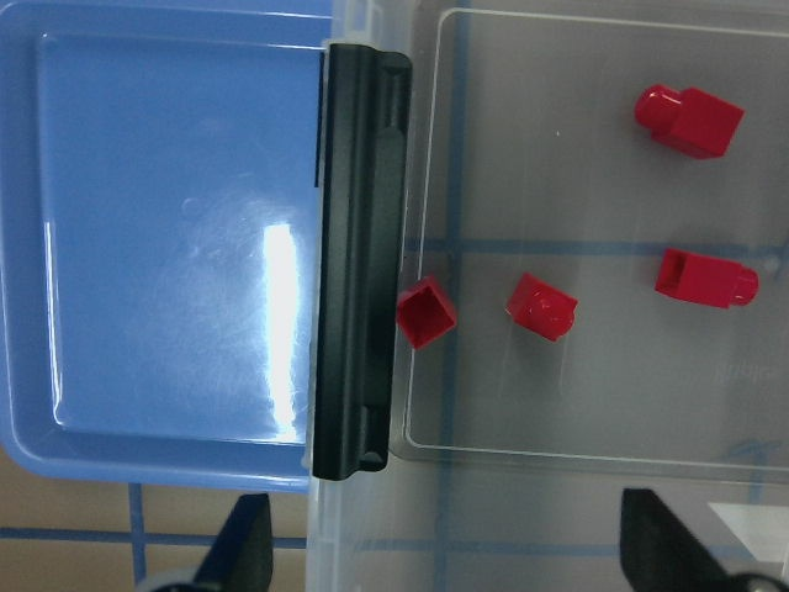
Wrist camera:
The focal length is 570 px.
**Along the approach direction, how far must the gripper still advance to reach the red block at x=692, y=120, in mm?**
Approximately 210 mm

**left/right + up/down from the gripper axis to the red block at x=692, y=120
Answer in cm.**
16.7 cm right, 14.4 cm up

